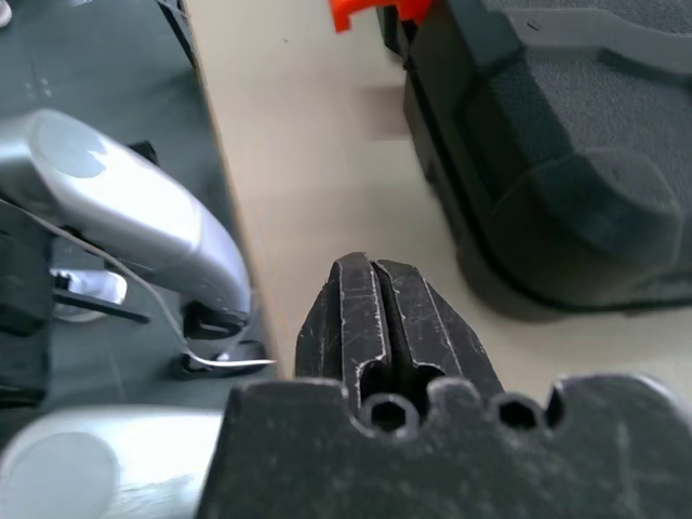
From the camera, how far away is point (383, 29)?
0.698 ft

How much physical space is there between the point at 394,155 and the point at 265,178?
58 mm

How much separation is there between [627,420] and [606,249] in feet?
0.24

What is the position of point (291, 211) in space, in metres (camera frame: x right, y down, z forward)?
(-0.021, -0.019, 0.178)

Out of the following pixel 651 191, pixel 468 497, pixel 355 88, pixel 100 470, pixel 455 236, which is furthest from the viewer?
pixel 100 470

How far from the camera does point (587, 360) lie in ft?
0.51

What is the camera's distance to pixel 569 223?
0.364ft

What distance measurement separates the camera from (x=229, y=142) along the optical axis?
0.19m

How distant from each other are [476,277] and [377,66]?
11.9 centimetres

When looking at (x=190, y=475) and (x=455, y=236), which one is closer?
(x=455, y=236)

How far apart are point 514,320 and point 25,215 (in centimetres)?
33.3

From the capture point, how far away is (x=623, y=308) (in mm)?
155

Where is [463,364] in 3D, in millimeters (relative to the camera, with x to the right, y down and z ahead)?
(18, 16, 63)

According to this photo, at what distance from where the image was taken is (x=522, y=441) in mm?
48

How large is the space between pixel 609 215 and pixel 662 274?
0.03 meters

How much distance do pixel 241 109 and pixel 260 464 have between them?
18.2cm

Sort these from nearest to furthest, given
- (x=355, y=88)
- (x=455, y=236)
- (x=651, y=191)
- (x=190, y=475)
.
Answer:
(x=651, y=191), (x=455, y=236), (x=355, y=88), (x=190, y=475)

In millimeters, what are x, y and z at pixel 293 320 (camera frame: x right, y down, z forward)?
(-18, 24, 160)

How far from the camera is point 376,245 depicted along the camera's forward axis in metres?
0.17

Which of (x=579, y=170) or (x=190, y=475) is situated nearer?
(x=579, y=170)

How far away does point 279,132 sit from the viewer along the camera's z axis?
195 millimetres

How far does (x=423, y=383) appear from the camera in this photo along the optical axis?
0.208ft

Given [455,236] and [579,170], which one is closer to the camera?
[579,170]
